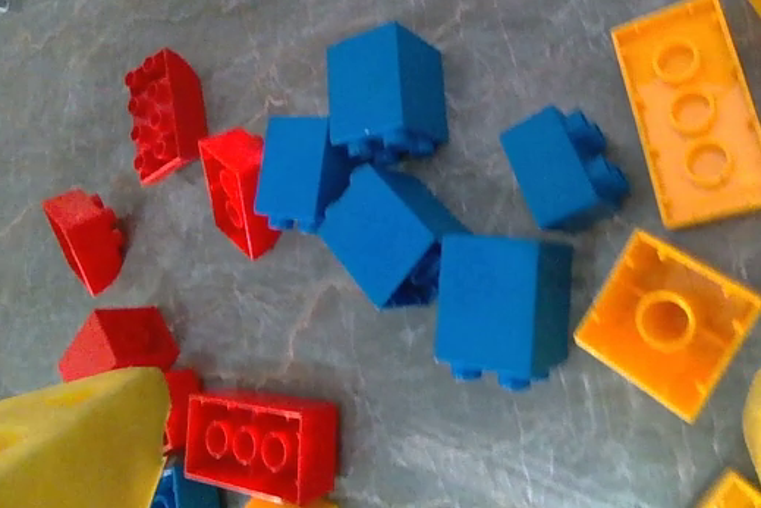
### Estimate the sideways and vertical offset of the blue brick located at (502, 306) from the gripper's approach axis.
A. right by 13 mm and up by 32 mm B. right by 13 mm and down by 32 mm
B

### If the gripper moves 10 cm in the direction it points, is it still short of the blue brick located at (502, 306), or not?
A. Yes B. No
B

